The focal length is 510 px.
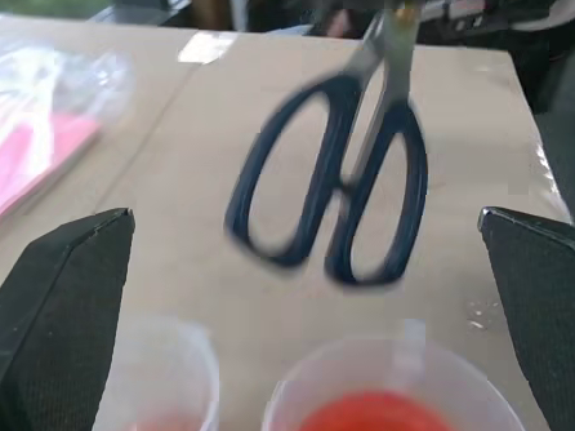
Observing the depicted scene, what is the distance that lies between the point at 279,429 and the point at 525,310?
14.4 cm

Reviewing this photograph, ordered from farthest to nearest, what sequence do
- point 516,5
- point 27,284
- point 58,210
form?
point 58,210
point 516,5
point 27,284

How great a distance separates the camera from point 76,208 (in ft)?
1.336

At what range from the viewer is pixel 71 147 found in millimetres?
437

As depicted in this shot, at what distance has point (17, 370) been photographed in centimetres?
5.7

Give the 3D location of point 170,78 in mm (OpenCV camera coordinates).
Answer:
(-131, -155, 564)

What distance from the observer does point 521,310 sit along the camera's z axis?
9.0 centimetres

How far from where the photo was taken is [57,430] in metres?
0.065

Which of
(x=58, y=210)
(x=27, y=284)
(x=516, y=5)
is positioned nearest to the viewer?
(x=27, y=284)

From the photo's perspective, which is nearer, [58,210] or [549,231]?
[549,231]

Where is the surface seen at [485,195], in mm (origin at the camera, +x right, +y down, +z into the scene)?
(157, -17, 417)

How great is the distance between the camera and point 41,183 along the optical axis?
41.3 centimetres

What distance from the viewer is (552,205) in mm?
410

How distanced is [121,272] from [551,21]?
22.3 centimetres

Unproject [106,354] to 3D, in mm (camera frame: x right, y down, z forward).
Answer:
(-29, 22, 81)

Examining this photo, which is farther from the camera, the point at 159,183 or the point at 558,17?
the point at 159,183

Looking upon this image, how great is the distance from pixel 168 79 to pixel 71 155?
6.68 inches

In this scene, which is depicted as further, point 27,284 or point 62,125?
point 62,125

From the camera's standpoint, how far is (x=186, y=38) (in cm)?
63.5

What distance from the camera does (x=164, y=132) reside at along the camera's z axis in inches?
19.21

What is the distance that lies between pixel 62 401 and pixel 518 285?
0.075 meters

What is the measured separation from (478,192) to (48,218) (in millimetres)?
344
